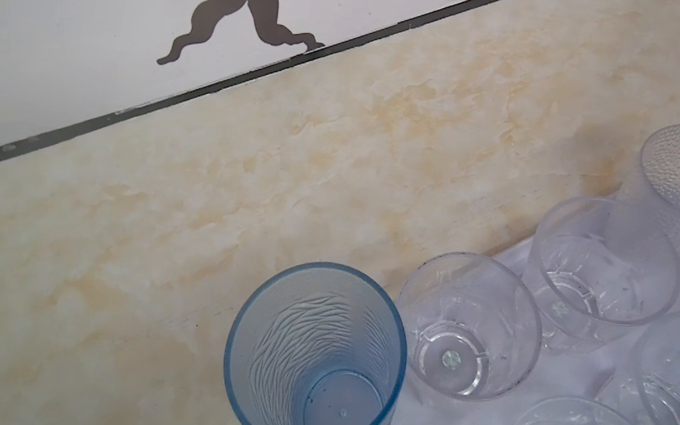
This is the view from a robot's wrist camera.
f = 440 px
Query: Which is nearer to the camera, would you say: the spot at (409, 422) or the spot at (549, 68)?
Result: spot at (409, 422)
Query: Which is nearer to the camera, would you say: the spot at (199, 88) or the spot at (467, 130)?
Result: spot at (467, 130)
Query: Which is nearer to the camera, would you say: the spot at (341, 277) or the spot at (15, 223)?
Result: spot at (341, 277)
